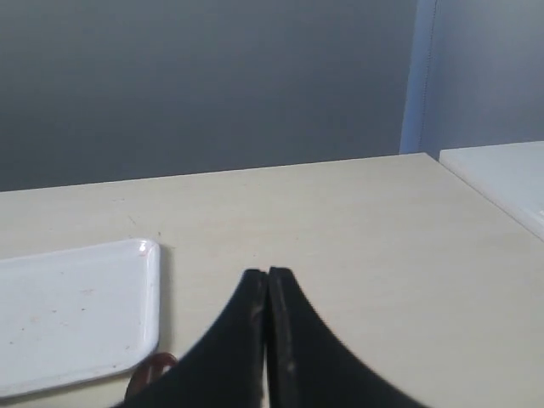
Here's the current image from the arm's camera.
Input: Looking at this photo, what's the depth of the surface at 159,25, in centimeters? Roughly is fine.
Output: around 80 centimeters
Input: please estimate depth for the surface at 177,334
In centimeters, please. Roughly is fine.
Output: around 38 centimeters
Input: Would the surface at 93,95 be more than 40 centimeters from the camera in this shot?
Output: yes
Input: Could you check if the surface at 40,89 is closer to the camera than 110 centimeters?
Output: yes
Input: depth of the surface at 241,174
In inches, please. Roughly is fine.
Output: around 27 inches
